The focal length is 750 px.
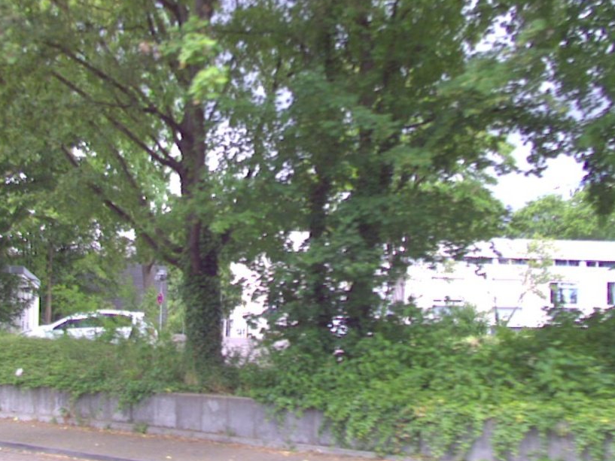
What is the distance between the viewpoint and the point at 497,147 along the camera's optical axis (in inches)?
416

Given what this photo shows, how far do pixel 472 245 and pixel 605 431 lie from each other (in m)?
2.63

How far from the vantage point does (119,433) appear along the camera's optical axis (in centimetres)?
939

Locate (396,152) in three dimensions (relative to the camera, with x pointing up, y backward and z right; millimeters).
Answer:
(862, -9039, 1004)

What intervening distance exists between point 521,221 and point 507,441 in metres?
3.51

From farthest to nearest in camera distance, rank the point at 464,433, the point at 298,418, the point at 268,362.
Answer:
the point at 268,362
the point at 298,418
the point at 464,433

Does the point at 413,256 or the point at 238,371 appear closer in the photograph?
the point at 413,256

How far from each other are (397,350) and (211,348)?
3080mm

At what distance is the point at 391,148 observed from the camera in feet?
29.9

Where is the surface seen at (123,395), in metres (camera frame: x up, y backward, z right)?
(-2.09, -9.52, -2.41)

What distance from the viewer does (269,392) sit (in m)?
8.54

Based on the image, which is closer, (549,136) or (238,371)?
(238,371)

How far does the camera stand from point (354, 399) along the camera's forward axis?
307 inches

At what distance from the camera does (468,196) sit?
9.09 m

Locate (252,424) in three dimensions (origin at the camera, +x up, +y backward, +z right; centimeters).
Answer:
(-218, -851, -63)

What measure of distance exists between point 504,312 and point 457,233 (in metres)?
43.4

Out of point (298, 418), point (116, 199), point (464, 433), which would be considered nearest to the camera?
point (464, 433)

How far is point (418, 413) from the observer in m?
7.36

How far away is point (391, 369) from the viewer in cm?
807

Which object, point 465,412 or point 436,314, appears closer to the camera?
point 465,412

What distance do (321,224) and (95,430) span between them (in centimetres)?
407

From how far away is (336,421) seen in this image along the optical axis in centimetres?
784

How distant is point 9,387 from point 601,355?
804 centimetres
